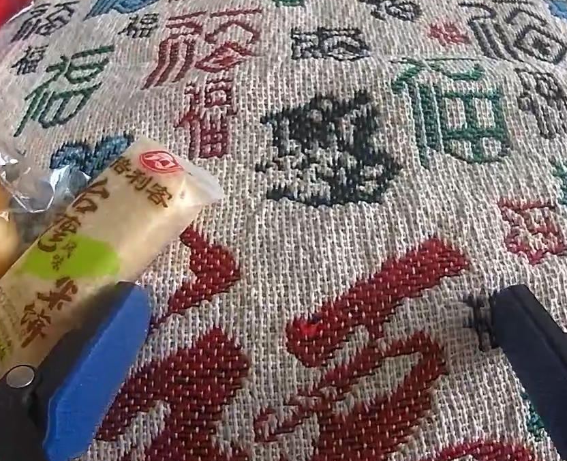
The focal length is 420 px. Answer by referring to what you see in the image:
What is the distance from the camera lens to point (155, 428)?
0.103 metres

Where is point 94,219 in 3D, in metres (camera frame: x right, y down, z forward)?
(-0.056, -0.002, 0.116)

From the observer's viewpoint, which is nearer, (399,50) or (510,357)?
(510,357)

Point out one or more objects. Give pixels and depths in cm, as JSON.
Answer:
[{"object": "rice cracker pack", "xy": [90, 243], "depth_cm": 11.3}]

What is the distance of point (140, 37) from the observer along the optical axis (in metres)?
0.184

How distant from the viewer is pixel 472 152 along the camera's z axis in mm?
135

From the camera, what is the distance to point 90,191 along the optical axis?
12.2 cm

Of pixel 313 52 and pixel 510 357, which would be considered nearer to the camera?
pixel 510 357

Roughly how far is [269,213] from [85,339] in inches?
2.69

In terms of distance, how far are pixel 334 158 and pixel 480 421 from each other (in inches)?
3.72

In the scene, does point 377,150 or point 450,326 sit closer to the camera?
point 450,326

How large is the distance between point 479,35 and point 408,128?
0.262 feet

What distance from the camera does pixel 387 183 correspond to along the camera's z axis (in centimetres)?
13.3

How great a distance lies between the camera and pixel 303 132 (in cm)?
14.5

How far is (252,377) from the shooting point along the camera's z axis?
0.109m

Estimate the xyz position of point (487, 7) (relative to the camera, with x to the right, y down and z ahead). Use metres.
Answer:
(0.107, -0.115, 0.179)

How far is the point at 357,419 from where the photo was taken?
101mm

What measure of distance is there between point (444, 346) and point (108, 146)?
13.5cm
